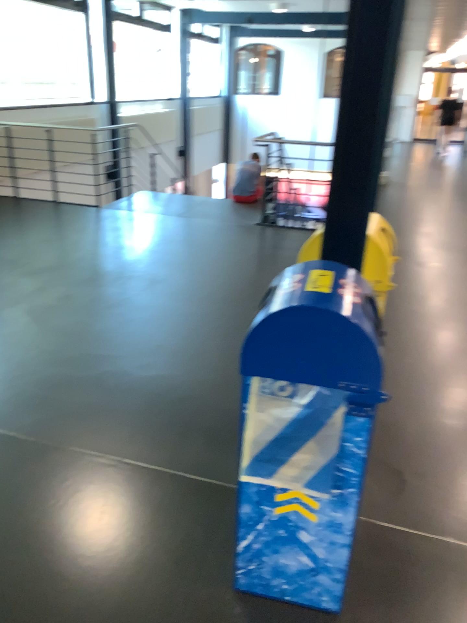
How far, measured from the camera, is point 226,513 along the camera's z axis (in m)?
2.08

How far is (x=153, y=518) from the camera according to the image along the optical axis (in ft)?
6.62

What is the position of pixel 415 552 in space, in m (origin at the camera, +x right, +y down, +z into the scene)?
(0.68, 0.92, 1.91)

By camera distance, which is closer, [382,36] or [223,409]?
[382,36]

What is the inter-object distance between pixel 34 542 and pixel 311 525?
1045mm

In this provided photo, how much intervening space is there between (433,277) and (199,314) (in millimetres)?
2273

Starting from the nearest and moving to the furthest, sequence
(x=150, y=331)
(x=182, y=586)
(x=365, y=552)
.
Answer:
(x=182, y=586)
(x=365, y=552)
(x=150, y=331)

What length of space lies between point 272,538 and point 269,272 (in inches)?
118

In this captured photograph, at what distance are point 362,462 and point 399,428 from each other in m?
1.28

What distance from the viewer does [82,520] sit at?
1.99 metres

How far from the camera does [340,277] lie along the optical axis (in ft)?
4.92

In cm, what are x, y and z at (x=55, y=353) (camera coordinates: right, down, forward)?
(-110, 30, 319)

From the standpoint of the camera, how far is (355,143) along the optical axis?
170cm

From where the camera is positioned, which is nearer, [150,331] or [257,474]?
[257,474]

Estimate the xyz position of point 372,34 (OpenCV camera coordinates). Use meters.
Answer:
(0.42, -0.82, 1.56)

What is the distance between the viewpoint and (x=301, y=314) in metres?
1.31

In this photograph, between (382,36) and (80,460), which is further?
(80,460)

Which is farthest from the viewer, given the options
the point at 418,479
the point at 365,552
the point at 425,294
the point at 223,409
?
the point at 425,294

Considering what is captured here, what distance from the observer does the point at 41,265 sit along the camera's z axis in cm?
469

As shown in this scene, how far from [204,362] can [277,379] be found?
1791mm

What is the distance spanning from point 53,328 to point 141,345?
0.66m

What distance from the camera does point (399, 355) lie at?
332cm

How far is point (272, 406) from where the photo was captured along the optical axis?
4.65ft
